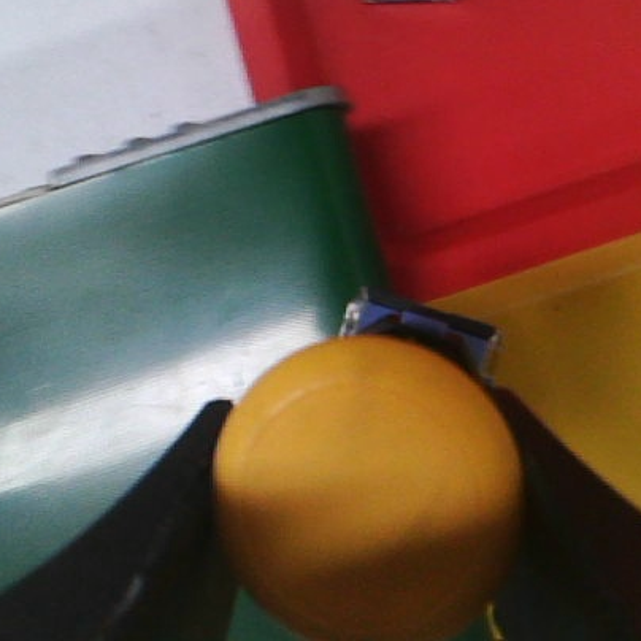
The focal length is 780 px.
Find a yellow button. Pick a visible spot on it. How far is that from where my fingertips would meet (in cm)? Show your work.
Where the fingertips would meet: at (370, 456), depth ≈ 11.7 cm
Yellow button: at (367, 467), depth ≈ 8.7 cm
Ahead = object depth − fingertip depth = 8.7 − 11.7 = -3.0 cm
Right of the fingertips ≈ -0.1 cm
Down from the fingertips ≈ -0.7 cm
Distance = √(ahead² + right² + down²) = √((-3.0)² + (-0.1)² + (-0.7)²) = 3.1 cm
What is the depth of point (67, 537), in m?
0.198
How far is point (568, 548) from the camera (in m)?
0.073
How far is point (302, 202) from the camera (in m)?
0.207
